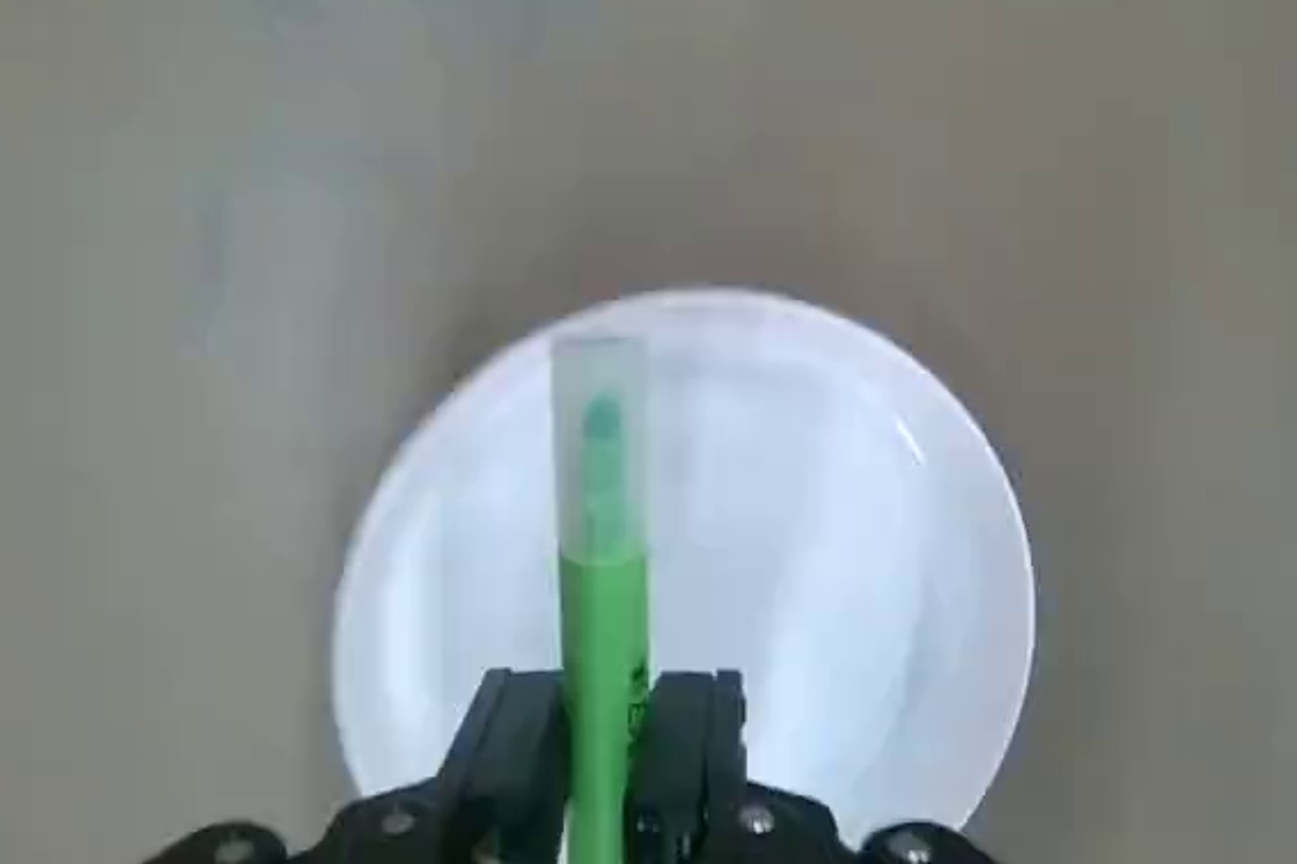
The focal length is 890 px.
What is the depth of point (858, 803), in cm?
25.1
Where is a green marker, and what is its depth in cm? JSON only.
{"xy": [612, 679], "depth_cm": 13.3}
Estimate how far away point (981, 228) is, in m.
0.246
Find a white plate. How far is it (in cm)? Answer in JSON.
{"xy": [842, 560], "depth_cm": 24.3}
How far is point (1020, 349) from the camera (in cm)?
25.2
